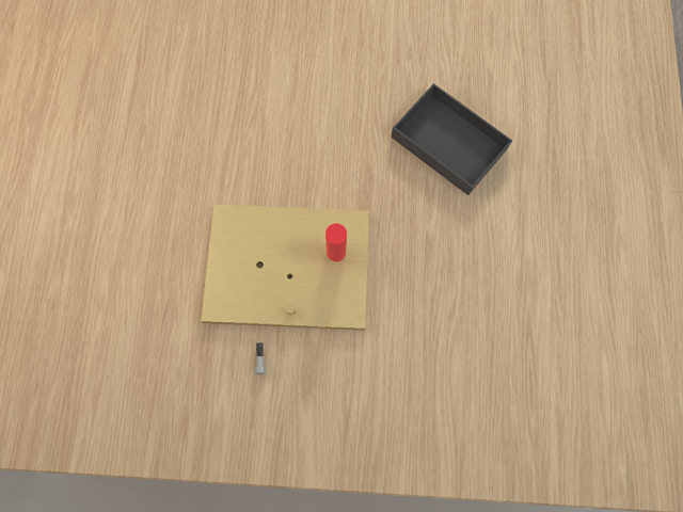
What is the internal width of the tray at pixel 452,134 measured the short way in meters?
0.071

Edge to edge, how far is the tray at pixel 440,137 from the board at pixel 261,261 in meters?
0.090

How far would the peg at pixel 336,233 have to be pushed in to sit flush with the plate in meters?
0.065

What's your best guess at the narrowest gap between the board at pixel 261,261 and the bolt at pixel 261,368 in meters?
0.018

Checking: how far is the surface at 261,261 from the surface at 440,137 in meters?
0.251

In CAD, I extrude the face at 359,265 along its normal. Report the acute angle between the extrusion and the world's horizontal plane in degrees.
90

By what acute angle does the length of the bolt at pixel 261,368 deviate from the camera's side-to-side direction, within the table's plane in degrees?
87

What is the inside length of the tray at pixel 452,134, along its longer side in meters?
0.108

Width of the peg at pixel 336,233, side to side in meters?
0.021

